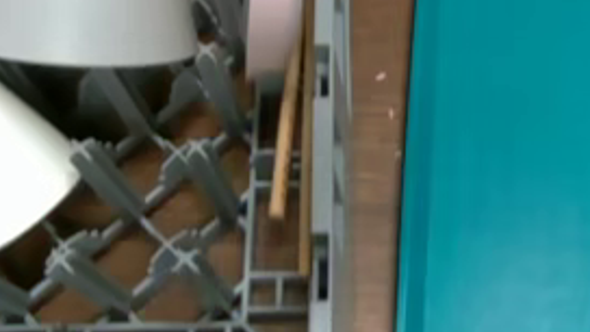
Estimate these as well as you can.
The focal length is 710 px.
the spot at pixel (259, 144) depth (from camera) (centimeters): 41.9
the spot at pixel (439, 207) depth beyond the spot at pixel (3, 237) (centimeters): 6.1
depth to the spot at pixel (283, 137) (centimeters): 38.2
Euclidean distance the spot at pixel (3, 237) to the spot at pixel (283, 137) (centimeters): 13.8
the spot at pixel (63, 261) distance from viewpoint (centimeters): 33.3
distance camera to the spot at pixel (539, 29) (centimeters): 44.8
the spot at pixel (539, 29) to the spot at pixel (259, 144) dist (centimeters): 19.8
